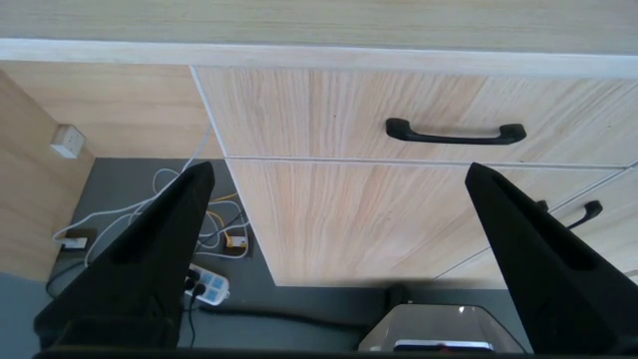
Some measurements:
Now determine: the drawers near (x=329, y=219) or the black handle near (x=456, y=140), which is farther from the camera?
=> the drawers
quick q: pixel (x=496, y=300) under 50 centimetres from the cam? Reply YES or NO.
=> NO
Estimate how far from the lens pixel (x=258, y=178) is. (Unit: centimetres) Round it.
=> 38 centimetres
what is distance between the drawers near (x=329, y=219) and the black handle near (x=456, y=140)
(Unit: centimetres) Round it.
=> 25 centimetres
